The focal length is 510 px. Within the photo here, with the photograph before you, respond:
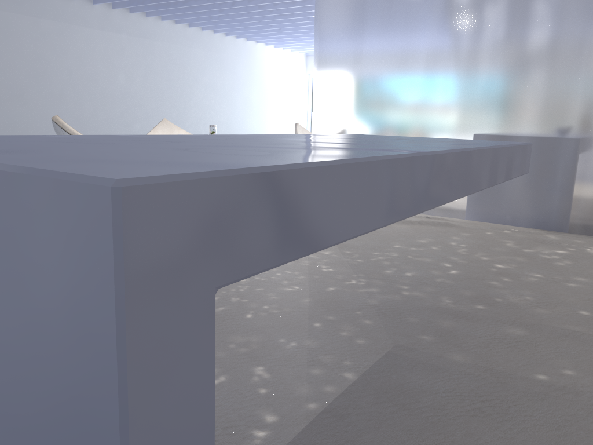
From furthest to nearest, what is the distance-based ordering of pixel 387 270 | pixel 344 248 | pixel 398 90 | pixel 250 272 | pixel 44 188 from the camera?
1. pixel 398 90
2. pixel 344 248
3. pixel 387 270
4. pixel 250 272
5. pixel 44 188

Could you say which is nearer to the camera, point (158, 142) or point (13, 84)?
point (158, 142)

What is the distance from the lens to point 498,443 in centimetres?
62

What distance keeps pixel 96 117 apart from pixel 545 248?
8030mm

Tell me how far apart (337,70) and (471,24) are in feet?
2.15

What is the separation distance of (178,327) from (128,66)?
934cm

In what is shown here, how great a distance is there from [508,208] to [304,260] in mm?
1194

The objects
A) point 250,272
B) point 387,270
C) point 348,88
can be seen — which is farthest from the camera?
point 348,88

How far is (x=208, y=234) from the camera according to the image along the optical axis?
267 mm

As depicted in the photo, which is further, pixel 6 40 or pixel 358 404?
pixel 6 40

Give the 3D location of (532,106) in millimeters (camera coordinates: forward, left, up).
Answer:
(2074, -953, 467)

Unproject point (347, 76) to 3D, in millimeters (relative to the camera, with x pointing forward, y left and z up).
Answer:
(2500, -247, 712)

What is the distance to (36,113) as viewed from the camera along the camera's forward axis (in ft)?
24.7

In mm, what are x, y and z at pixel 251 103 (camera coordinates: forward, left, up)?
(11648, 1018, 2699)

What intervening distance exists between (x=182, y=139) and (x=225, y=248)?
384 mm

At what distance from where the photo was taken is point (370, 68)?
2.43 meters

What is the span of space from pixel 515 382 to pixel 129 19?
9216 mm

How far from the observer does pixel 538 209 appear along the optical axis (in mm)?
2113

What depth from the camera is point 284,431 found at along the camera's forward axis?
63cm

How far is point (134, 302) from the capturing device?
23 cm

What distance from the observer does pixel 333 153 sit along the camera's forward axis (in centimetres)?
46

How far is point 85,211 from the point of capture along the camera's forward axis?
228mm

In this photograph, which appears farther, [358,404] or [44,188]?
[358,404]
